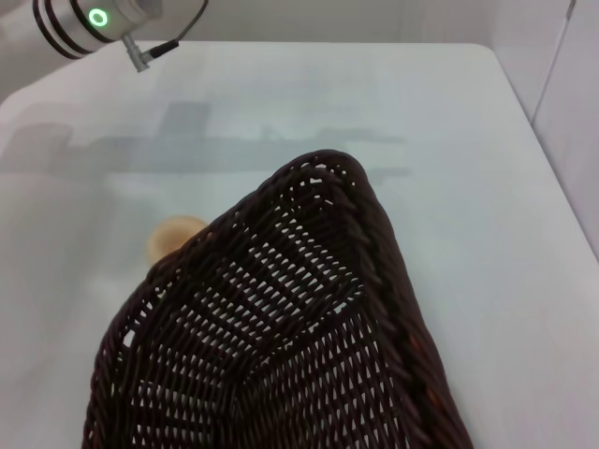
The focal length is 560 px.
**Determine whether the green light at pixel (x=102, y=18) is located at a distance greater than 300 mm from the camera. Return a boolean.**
true

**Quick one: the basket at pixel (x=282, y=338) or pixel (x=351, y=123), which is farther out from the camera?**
The farther one is pixel (x=351, y=123).

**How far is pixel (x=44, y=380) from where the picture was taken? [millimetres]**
Its depth is about 393 mm.

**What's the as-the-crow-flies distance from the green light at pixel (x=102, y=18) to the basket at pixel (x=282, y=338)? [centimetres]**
27.3 cm or so.

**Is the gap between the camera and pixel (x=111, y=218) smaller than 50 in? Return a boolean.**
true

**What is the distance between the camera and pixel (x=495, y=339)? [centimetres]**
Approximately 42.1 cm.

